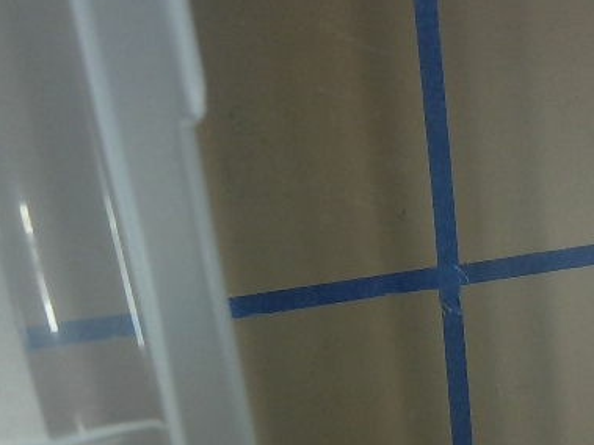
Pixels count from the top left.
1. Not the pixel distance, the real one: how far is the spot at (475,260) from the spot at (583,273)?
A) 0.054 m
B) 0.026 m
C) 0.112 m
D) 0.235 m
A
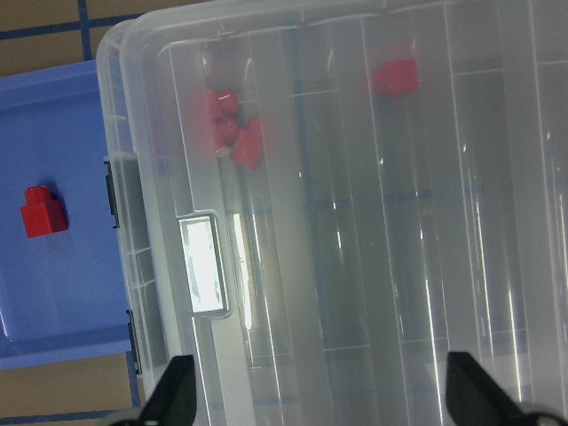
2. Not the pixel distance, the real one: how far is the spot at (17,195) from the spot at (145,183)?
A) 0.310 m
B) 0.654 m
A
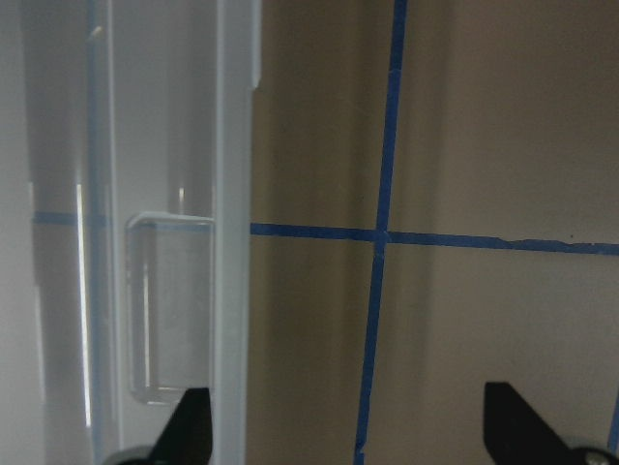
3. Not the pixel distance, the real one: how far is the spot at (413,53) from the spot at (330,111)?
A) 0.039 m
B) 0.080 m
C) 0.056 m
D) 0.115 m
B
